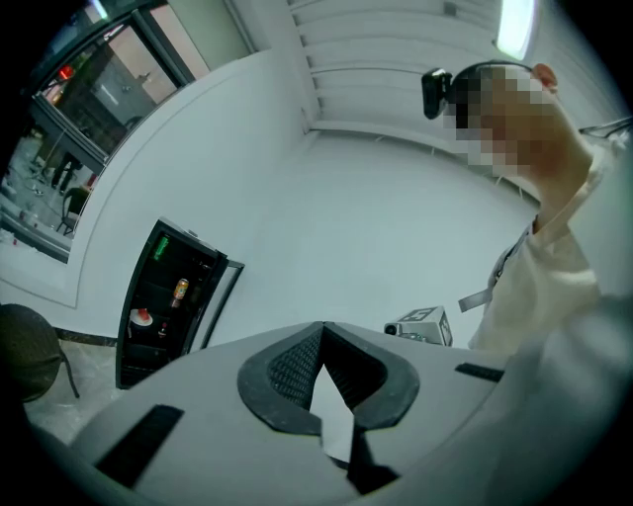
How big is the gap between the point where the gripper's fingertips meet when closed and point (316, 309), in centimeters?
81.0

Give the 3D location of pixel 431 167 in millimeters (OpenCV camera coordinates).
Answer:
(1046, -788, 1089)

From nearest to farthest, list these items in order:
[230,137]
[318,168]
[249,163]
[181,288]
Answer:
[181,288], [230,137], [249,163], [318,168]

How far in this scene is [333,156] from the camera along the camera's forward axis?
133.6cm

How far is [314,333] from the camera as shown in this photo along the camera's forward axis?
8.8cm

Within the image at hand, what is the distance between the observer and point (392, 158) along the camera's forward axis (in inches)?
47.15

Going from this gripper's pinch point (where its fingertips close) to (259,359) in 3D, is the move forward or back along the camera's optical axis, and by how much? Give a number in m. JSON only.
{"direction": "back", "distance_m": 0.054}

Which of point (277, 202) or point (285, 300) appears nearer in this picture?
point (285, 300)

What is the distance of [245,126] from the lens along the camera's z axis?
0.883 metres

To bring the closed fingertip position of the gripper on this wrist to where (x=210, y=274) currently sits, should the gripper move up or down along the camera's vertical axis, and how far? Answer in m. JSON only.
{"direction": "down", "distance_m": 0.064}

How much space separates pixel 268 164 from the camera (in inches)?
48.96

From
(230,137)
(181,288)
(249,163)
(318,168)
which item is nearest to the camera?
(181,288)

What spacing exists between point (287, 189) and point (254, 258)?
679 mm

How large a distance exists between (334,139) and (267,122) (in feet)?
2.543

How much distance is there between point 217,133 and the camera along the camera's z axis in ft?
2.392

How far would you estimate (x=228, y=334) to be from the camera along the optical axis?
893 millimetres

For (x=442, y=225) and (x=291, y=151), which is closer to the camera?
(x=442, y=225)

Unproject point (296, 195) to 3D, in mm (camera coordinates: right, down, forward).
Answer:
(-199, -487, 1228)

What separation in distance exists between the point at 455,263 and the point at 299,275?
1.041 metres

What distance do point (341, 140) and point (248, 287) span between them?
1.724 metres

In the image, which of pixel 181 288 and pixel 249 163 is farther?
pixel 249 163

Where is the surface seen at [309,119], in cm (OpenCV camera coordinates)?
(-11.8, -152.6, 137.8)

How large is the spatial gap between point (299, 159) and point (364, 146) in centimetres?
69.5

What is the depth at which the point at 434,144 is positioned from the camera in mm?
1076

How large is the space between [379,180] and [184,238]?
1.363 metres

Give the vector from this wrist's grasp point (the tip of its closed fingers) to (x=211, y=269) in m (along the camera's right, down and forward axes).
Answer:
(-0.574, 0.039, 0.570)

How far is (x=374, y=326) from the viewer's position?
0.763 meters
